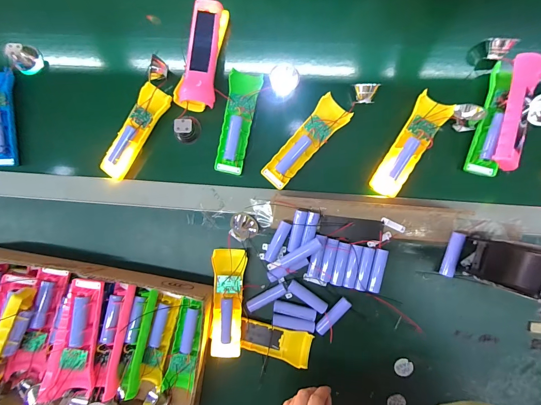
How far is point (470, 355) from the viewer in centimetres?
44.0

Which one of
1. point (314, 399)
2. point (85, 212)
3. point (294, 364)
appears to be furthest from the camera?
point (85, 212)

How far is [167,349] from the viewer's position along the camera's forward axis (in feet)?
1.419

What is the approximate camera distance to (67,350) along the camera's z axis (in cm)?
37.2

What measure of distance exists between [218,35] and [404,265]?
450 millimetres

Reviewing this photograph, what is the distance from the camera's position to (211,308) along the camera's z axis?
425 mm

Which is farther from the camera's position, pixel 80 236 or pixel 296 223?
pixel 80 236

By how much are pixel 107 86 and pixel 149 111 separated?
0.485 m

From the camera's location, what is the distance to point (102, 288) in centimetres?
39.2

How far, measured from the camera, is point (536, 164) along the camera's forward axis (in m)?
0.498

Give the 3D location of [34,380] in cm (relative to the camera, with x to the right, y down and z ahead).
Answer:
(-34.0, 25.7, 40.0)

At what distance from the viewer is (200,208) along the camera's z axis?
46.7 centimetres

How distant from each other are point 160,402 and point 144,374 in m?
0.048

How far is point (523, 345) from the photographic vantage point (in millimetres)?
441

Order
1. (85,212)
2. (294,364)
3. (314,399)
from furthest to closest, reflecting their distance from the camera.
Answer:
(85,212) > (294,364) > (314,399)

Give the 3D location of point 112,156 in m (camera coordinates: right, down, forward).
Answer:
(-0.246, -0.071, 0.451)

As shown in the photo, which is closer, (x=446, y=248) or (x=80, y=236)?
(x=446, y=248)

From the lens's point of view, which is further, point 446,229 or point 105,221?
point 105,221

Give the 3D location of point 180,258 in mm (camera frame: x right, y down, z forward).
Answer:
(-147, 93, 471)

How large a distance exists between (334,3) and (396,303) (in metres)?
0.643

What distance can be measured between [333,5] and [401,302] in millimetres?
640

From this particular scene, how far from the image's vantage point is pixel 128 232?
0.489 meters

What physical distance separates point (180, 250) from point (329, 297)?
24.7cm
